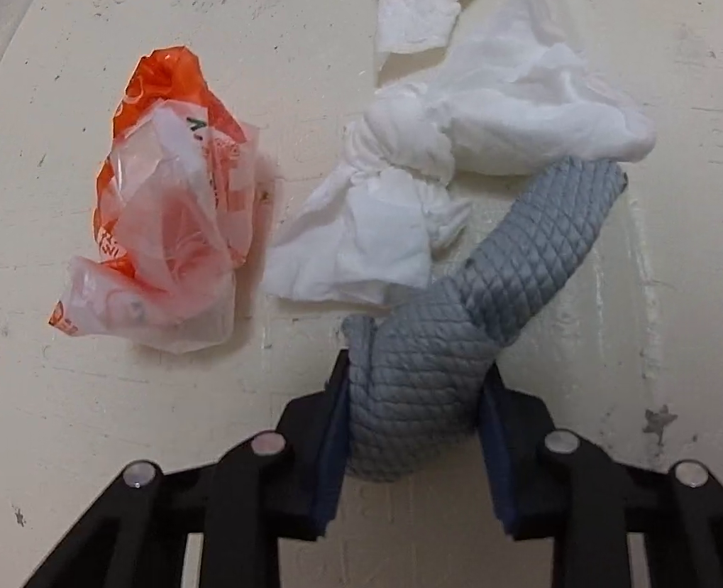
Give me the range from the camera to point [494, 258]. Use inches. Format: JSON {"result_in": 3.9}
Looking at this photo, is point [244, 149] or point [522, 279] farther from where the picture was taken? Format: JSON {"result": "point [244, 149]"}
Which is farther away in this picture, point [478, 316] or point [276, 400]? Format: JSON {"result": "point [276, 400]"}
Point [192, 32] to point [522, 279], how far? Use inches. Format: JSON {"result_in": 8.1}
